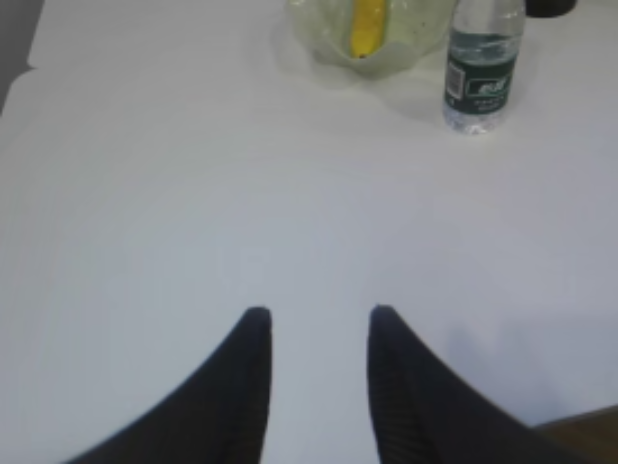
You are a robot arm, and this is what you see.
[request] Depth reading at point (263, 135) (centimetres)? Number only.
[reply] 51.4
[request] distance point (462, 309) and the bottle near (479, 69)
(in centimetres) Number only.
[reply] 20.8
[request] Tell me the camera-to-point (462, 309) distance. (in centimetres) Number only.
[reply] 36.3
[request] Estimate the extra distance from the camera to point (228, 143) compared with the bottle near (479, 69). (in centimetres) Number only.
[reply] 10.0
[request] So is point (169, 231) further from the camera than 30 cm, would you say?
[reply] yes
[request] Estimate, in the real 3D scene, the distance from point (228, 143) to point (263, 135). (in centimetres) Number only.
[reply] 3.9
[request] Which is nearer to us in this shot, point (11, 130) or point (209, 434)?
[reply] point (209, 434)
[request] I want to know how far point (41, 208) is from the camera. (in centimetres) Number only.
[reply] 49.3
